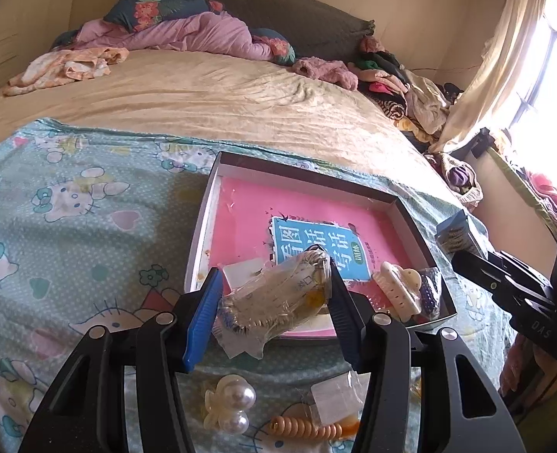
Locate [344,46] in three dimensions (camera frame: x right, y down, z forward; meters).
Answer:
(0.548, -1.450, 1.478)

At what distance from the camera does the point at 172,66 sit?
0.683 metres

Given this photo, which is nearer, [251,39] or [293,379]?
[293,379]

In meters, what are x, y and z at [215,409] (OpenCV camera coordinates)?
(-0.040, 0.120, 0.118)

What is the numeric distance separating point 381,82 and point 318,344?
1.679 meters

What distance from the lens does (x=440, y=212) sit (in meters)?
0.487

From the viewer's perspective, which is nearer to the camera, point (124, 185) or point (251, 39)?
point (124, 185)

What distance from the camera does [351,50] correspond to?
1503mm

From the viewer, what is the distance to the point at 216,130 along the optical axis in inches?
15.81

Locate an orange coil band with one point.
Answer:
(307, 430)

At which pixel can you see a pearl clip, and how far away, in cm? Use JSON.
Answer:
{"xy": [230, 407], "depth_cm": 11.9}

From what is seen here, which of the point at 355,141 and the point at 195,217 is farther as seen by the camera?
the point at 355,141

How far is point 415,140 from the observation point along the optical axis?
1.483 meters

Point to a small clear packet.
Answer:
[334, 399]

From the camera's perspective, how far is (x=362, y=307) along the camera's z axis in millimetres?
85

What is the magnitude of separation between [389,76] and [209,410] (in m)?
1.831

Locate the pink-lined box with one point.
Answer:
(210, 201)

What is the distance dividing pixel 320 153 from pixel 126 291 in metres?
0.417

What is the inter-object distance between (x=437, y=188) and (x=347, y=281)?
57.1cm

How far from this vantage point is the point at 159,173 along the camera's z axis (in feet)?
0.899

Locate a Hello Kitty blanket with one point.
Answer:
[59, 221]

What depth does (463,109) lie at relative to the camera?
1225 millimetres
